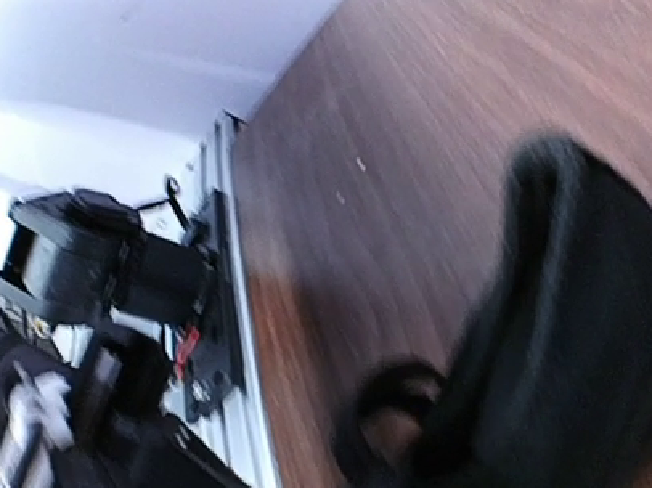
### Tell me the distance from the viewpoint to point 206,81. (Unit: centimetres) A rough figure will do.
about 52 cm

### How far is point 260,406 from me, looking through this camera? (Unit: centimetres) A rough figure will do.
about 31 cm

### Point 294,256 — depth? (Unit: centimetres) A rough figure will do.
about 33 cm

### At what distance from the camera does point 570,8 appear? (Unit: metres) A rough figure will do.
about 0.22 m

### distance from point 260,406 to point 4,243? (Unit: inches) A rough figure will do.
about 8 in

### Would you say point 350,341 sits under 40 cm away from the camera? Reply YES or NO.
YES

